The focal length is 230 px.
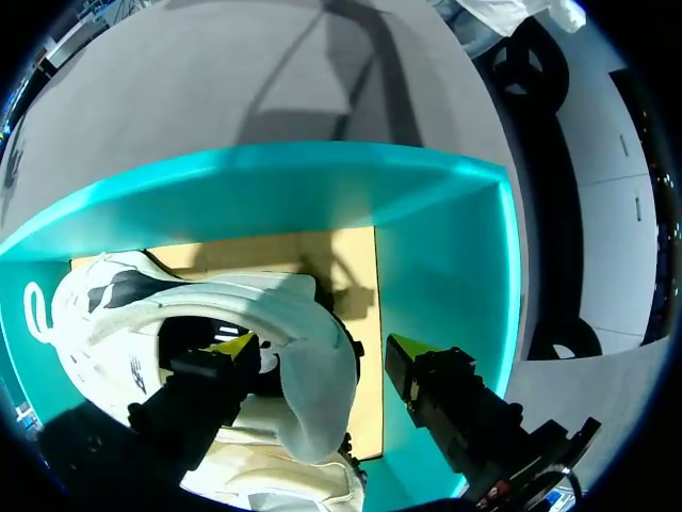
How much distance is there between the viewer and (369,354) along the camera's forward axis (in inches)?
7.66

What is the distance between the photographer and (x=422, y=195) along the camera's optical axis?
0.089 metres

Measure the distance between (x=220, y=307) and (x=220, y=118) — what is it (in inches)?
7.46

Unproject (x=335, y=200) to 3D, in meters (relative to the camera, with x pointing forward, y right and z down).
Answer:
(0.087, 0.000, -0.022)

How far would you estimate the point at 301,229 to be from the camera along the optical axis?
0.169 meters

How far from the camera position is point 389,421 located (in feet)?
0.596

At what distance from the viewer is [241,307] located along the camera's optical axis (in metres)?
0.087

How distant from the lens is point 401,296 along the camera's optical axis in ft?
0.515

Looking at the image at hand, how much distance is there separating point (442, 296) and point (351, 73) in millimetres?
254

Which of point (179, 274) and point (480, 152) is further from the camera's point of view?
point (480, 152)

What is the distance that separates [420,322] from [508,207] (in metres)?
0.092

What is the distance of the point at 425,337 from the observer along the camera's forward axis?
0.127 meters

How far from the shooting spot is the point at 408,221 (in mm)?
137

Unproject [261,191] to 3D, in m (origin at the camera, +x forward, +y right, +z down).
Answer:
(0.064, -0.022, -0.020)

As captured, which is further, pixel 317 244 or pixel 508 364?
pixel 317 244

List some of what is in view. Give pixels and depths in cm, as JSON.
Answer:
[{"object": "shoe", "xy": [289, 309], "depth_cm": 10.1}]

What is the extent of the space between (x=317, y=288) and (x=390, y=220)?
3.18 inches
